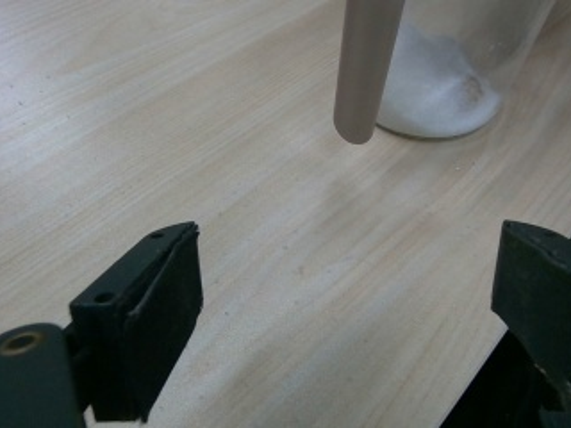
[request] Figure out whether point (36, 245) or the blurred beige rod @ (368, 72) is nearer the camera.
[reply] The nearer one is the blurred beige rod @ (368, 72).
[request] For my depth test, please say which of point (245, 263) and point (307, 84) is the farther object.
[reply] Point (307, 84) is more distant.
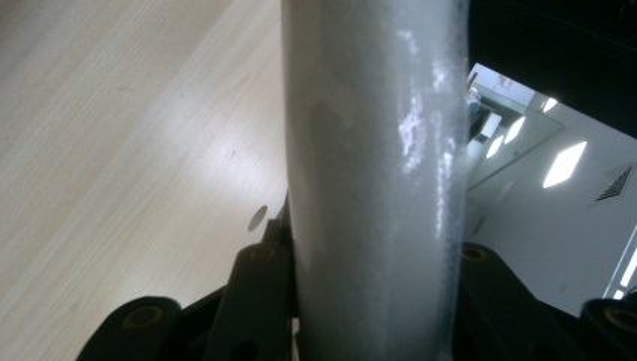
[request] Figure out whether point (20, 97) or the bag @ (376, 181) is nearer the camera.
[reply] The nearer one is the bag @ (376, 181).
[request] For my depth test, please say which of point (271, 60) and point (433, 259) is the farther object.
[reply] Point (271, 60) is more distant.
